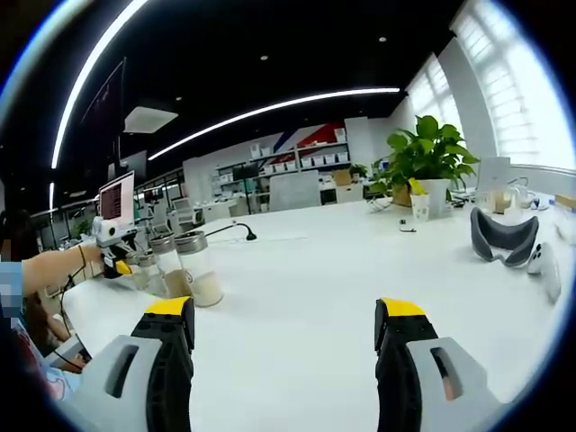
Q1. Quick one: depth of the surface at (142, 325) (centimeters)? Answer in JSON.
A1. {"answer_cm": 6.3}

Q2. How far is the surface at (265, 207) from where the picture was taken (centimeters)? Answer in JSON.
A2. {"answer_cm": 553.8}

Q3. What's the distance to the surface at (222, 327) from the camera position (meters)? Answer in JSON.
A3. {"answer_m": 0.222}

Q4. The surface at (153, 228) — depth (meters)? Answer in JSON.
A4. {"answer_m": 2.620}

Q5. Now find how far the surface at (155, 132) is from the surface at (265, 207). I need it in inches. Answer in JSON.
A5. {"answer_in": 144.6}

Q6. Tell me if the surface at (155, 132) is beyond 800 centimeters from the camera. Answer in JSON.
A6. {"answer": false}

